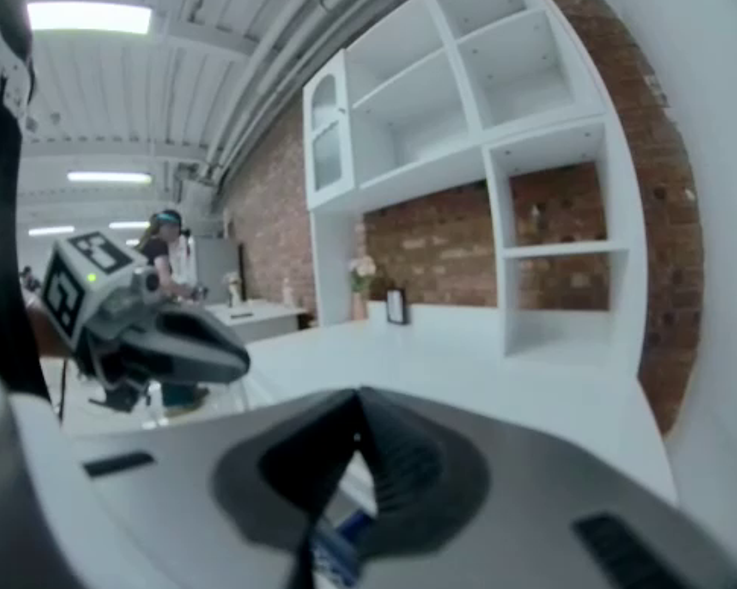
I want to know how far the spot at (360, 149) is from the camera.
1: 414 cm
2: 70 cm
3: 229 cm
4: 127 cm
=> 2
I want to know how far the spot at (198, 108) is from the camera.
1: 109 cm
2: 73 cm
3: 162 cm
4: 242 cm
=> 3
I want to know how far the spot at (327, 137) is from the camera.
1: 78 cm
2: 163 cm
=> 1
I want to know how far the spot at (306, 99) is from the camera.
1: 37 cm
2: 81 cm
=> 2
I want to know how far the spot at (541, 128) is from the camera.
1: 33 cm
2: 124 cm
3: 64 cm
4: 17 cm
=> 1
